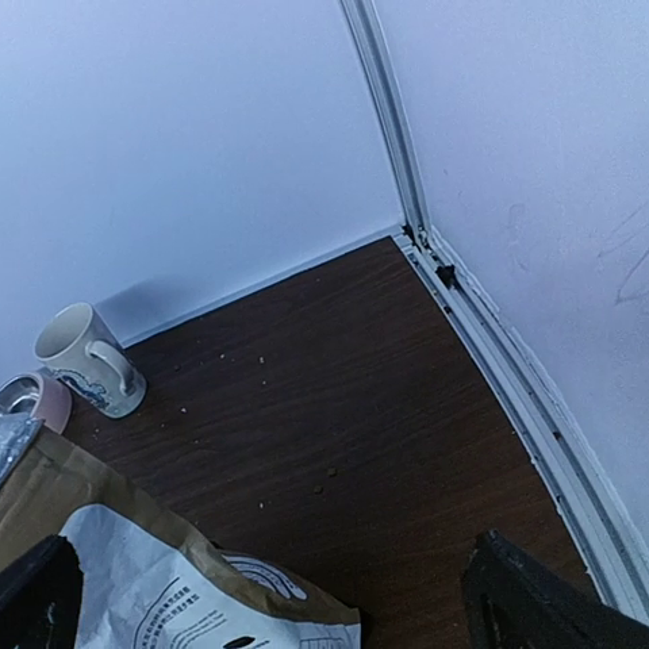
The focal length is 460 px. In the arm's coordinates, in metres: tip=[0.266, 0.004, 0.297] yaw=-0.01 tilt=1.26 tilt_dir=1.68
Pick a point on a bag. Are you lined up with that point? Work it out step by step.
Bag: pixel (160, 588)
Spot straight below the gripper: below the image
Error right in the image ≈ -0.074 m
Error up in the image ≈ 0.014 m
Image right, in the arm's axes = (cos(yaw), sin(yaw)) = (cos(-0.01), sin(-0.01)) = (1.000, -0.010)
Image up, in the arm's axes = (-sin(yaw), cos(yaw)) = (0.010, 1.000)
Move = error right × image right + error up × image up = -0.074 × (1.000, -0.010) + 0.014 × (0.010, 1.000) = (-0.074, 0.015) m
Target = tip + move = (0.266, 0.004) + (-0.074, 0.015) = (0.192, 0.019) m
Distance to move = √((-0.074)² + 0.015²) = 0.076 m
Lined up (within 0.02 m)? 0.076 ≥ 0.02, so no
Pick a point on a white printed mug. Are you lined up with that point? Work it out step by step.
White printed mug: pixel (76, 345)
Spot straight below the gripper: below the image
Error right in the image ≈ -0.289 m
Error up in the image ≈ 0.307 m
Image right, in the arm's axes = (cos(yaw), sin(yaw)) = (cos(-0.01), sin(-0.01)) = (1.000, -0.010)
Image up, in the arm's axes = (-sin(yaw), cos(yaw)) = (0.010, 1.000)
Move = error right × image right + error up × image up = -0.289 × (1.000, -0.010) + 0.307 × (0.010, 1.000) = (-0.286, 0.310) m
Target = tip + move = (0.266, 0.004) + (-0.286, 0.310) = (-0.020, 0.314) m
Distance to move = √((-0.286)² + 0.310²) = 0.422 m
Lined up (within 0.02 m)? 0.422 ≥ 0.02, so no
